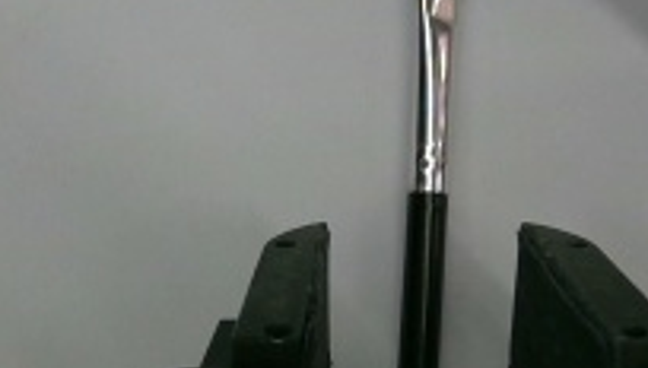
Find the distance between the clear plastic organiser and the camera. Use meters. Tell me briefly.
I can't spot any clear plastic organiser.

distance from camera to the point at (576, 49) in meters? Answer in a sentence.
The photo places the point at (576, 49) at a depth of 0.136 metres.

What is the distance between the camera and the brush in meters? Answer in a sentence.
By my estimate, the brush is 0.128 metres from the camera.

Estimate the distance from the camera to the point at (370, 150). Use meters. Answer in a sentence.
Along the camera's viewing axis, the point at (370, 150) is 0.134 metres out.

